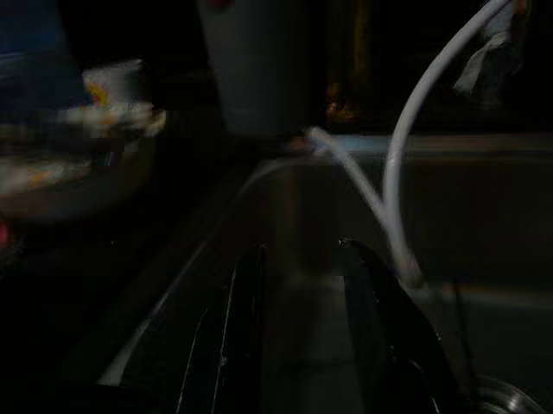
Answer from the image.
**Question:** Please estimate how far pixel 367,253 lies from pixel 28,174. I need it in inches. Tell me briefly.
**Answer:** roughly 9.7 in

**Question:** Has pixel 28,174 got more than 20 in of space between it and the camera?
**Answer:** no

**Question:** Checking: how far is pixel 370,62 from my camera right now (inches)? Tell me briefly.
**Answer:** Estimated at 15.8 in.

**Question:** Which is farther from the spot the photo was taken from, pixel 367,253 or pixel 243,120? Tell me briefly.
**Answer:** Pixel 243,120 is more distant.

